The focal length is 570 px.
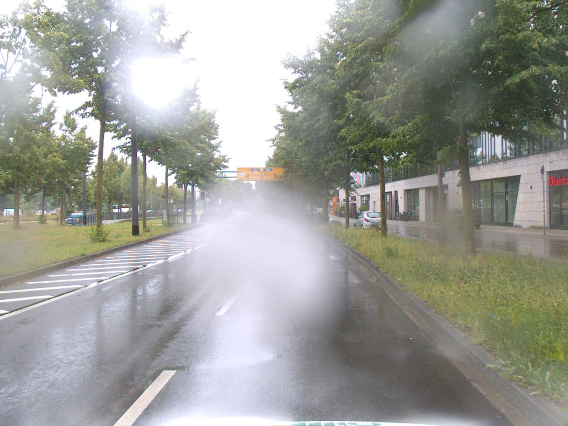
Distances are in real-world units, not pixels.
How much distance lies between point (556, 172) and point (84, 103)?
2839 centimetres

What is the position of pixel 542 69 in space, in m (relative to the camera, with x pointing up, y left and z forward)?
(2.91, -5.51, 12.00)

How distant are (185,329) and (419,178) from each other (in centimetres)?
5864

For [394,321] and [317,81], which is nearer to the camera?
[394,321]

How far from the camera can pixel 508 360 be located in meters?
5.20

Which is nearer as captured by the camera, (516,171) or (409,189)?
(516,171)

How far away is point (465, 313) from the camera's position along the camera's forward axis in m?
7.44

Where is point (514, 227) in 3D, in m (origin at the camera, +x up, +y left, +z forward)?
(-0.88, -14.45, 35.36)

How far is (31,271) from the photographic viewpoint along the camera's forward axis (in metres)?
13.1

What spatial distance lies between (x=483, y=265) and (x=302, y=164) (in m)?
40.2

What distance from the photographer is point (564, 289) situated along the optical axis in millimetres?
8052

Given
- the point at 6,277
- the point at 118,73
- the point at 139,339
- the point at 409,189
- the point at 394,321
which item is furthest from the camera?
the point at 409,189

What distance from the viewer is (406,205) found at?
70.6 m

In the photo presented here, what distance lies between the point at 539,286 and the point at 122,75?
17.9 metres

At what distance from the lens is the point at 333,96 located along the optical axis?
2460 centimetres

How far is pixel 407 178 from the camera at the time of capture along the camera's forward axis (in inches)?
2690

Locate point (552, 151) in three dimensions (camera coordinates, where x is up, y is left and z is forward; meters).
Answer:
(3.64, -16.75, 35.20)

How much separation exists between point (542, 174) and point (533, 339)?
3445 cm

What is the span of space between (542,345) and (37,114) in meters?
44.6

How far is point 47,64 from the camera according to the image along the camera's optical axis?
14.2 metres

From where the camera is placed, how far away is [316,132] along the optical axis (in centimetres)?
3452

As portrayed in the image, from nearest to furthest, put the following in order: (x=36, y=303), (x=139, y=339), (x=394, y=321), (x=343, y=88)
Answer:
(x=139, y=339) → (x=394, y=321) → (x=36, y=303) → (x=343, y=88)
